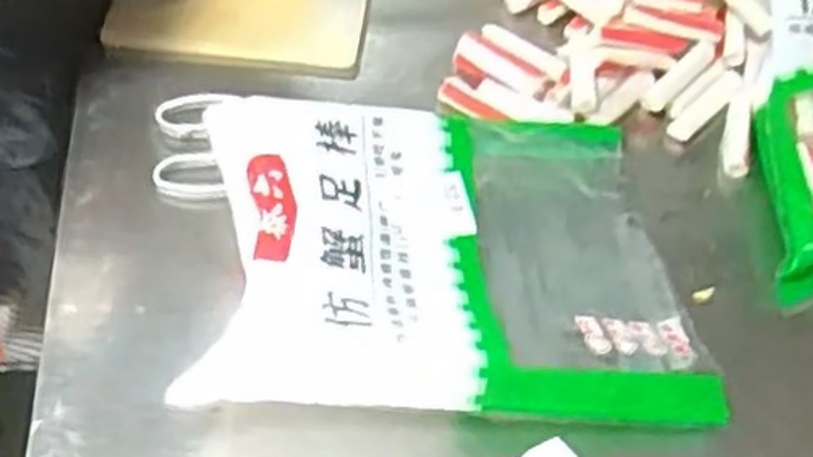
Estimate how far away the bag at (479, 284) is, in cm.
77.1
